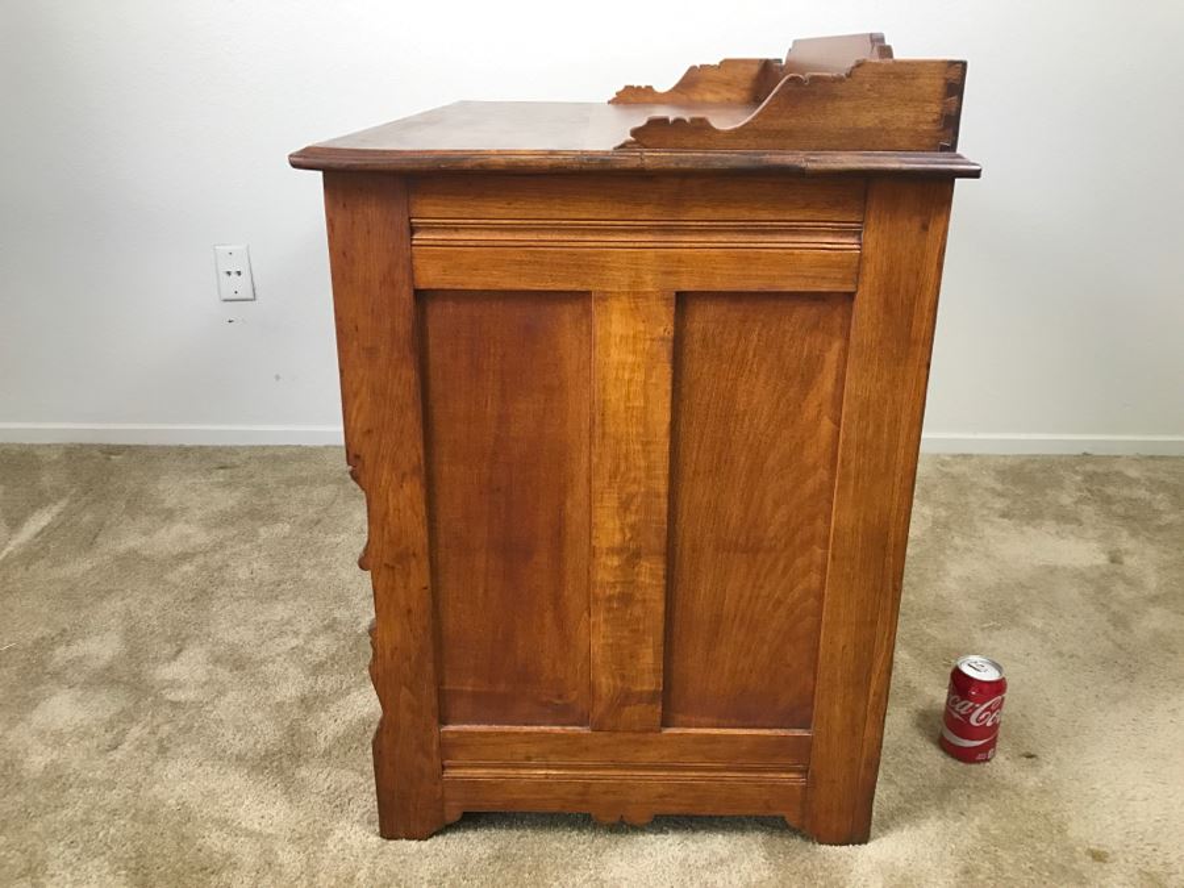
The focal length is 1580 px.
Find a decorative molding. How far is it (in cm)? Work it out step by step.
Location: (629, 234)
Opposite edges: (412, 234), (858, 234)
Span in pixels = 858 − 412 = 446 px
True span ≈ 37.1 cm
Depth = focal length × true span / span in pixels = 1580 × 37.1 / 446 = 131.4 cm
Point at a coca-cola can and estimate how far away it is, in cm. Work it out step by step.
Location: (974, 709)
Opposite edges: (966, 761), (980, 657)
Span in pixels = √((980 − 966)² + (761 − 657)²) = 105 px
True span ≈ 10.8 cm
Depth = focal length × true span / span in pixels = 1580 × 10.8 / 105 = 162.5 cm
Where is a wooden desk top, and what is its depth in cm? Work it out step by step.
Location: (583, 144)
Opposite edges: (294, 154), (978, 170)
Span in pixels = √((978 − 294)² + (170 − 154)²) = 684 px
True span ≈ 56.3 cm
Depth = focal length × true span / span in pixels = 1580 × 56.3 / 684 = 130.0 cm
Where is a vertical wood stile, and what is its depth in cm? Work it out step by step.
Location: (388, 483)
Opposite edges: (362, 178), (415, 836)
Span in pixels = √((415 − 362)² + (836 − 178)²) = 660 px
True span ≈ 57.8 cm
Depth = focal length × true span / span in pixels = 1580 × 57.8 / 660 = 138.4 cm
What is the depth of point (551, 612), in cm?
145.4
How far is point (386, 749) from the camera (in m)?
1.489
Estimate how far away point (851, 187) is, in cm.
129.5
